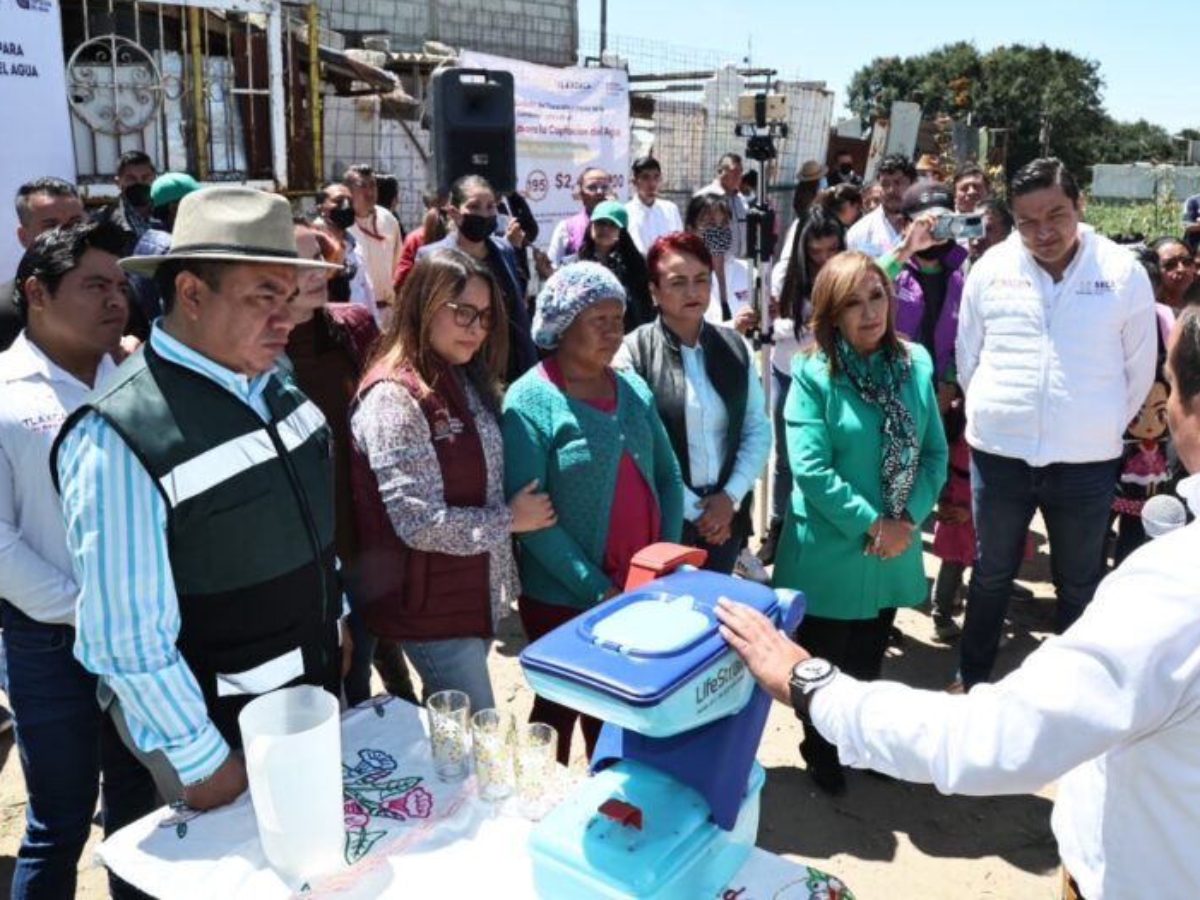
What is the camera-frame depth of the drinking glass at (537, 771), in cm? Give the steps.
Opposite edges: (537, 722), (537, 819)
True size across the view ~ 16.2 cm
Apparent size = 819 - 722 = 97 px
Focal length ~ 960 px
Distance = focal length * true size / apparent size = 960 * 16.2 / 97 = 160.3 cm
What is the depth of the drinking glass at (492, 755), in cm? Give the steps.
Opposite edges: (492, 708), (493, 803)
True size across the view ~ 16.1 cm
Apparent size = sqrt((493 - 492)**2 + (803 - 708)**2) = 95 px
Distance = focal length * true size / apparent size = 960 * 16.1 / 95 = 162.7 cm
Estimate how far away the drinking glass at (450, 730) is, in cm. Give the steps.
Opposite edges: (446, 690), (454, 781)
True size across the view ~ 16.0 cm
Apparent size = sqrt((454 - 446)**2 + (781 - 690)**2) = 91 px
Distance = focal length * true size / apparent size = 960 * 16.0 / 91 = 168.8 cm
